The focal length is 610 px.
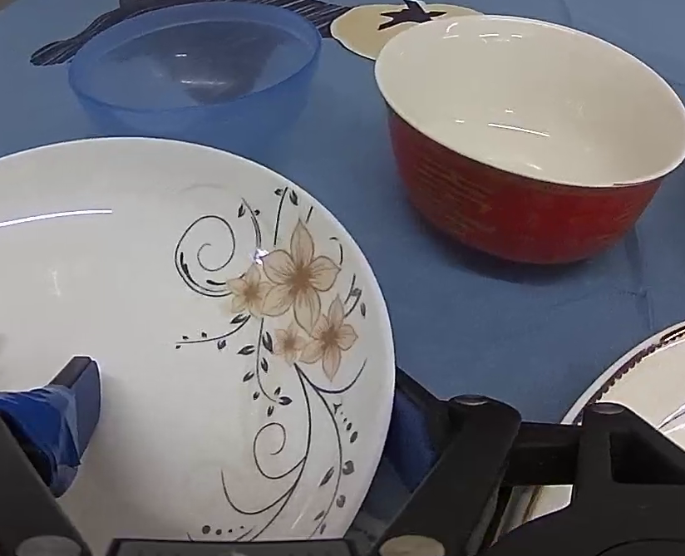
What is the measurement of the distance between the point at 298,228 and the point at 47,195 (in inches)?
3.09

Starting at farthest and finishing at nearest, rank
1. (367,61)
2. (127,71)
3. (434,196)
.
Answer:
1. (367,61)
2. (127,71)
3. (434,196)

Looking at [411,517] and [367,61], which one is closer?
[411,517]

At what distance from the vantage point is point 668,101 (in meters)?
0.187

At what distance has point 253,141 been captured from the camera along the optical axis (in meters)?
0.224

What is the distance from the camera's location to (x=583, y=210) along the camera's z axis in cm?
16.4

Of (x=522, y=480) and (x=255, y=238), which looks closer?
(x=522, y=480)

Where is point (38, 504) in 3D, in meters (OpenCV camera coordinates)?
(-0.034, 0.027, 0.062)

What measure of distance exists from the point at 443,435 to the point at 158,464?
74 mm

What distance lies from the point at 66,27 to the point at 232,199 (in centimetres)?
28.0

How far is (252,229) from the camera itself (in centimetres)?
16.4

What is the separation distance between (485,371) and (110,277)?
112 mm

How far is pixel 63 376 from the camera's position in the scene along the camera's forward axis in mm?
125

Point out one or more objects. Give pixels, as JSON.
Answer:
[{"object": "clear blue bowl", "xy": [195, 69]}]

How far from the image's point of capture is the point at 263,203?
16.2 cm

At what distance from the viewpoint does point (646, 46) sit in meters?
0.346

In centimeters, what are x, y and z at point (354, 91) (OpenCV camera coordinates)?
(0.7, -8.9, 28.9)

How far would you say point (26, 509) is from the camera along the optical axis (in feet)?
0.200
